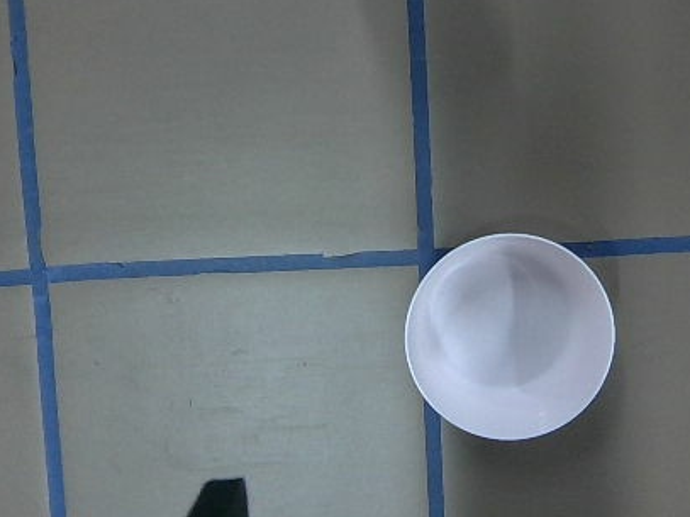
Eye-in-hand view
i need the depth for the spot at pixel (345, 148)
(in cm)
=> I'd say 44.7 centimeters.
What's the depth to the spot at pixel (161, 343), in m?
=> The camera is 0.477 meters from the spot at pixel (161, 343).
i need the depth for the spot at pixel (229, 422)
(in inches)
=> 19.0 inches from the camera.
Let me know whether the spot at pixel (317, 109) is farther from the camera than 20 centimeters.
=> yes
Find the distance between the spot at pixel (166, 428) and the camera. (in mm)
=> About 486 millimeters from the camera.
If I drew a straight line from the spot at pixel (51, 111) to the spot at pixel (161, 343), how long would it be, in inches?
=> The distance is about 5.8 inches.
